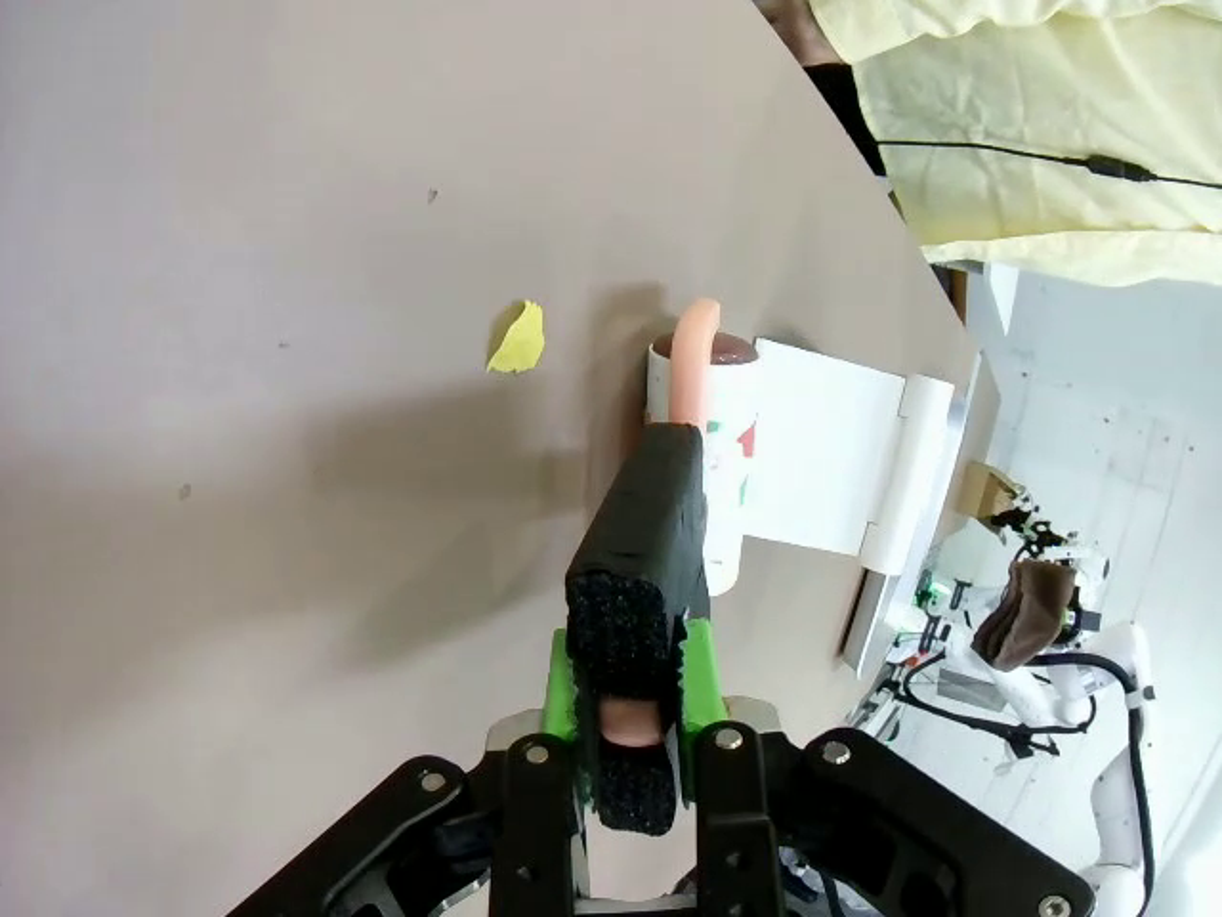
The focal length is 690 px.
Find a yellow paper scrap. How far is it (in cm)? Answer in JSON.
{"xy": [514, 337], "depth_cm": 20.5}
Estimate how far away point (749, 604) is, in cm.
45.0
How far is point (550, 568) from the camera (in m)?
0.257
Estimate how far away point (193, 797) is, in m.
0.152
